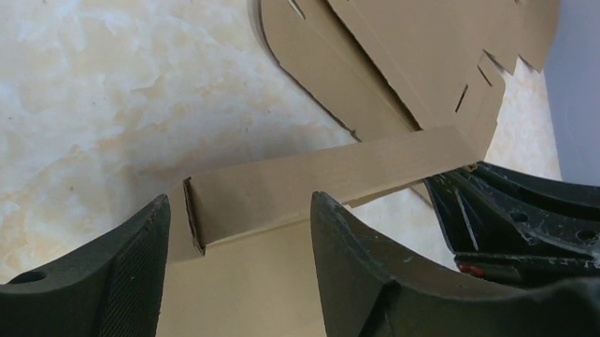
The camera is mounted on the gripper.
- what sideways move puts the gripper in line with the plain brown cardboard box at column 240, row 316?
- 0.2 centimetres to the left
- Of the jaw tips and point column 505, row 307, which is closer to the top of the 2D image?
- the jaw tips
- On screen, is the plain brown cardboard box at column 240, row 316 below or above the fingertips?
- below
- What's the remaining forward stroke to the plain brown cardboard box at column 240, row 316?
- 2.3 centimetres
